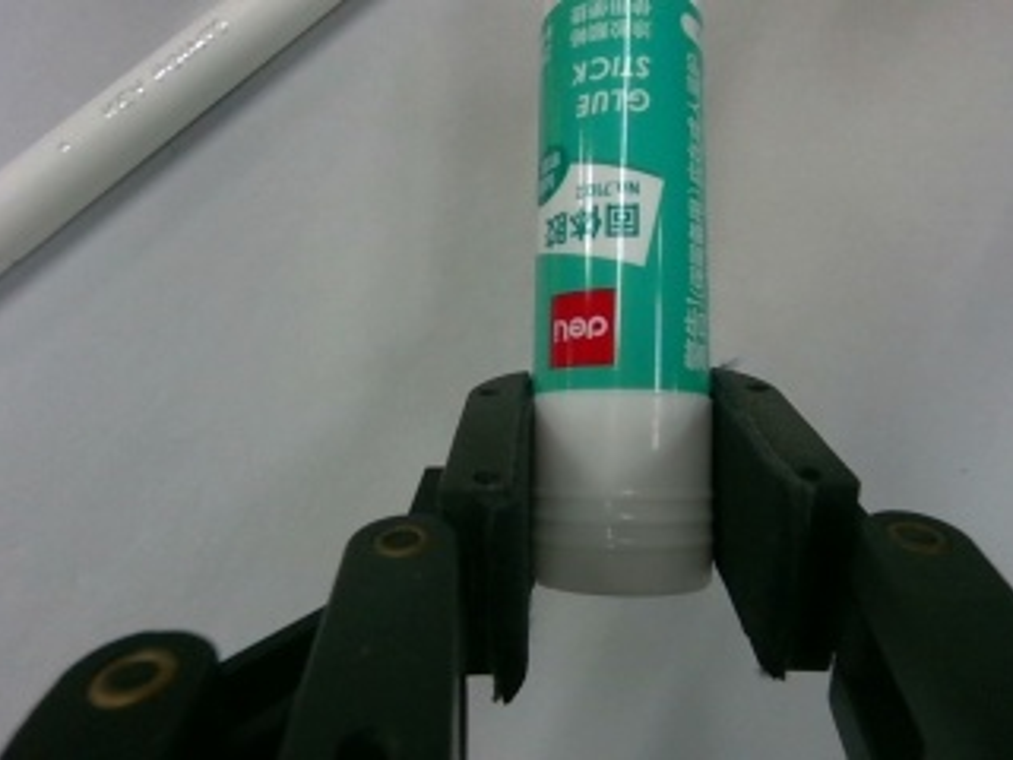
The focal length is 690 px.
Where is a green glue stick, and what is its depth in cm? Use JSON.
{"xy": [622, 286], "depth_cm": 8.0}
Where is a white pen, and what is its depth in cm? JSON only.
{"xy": [58, 175], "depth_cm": 12.7}
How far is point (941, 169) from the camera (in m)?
0.15
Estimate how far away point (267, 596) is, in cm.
13.1
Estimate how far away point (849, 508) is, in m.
0.07
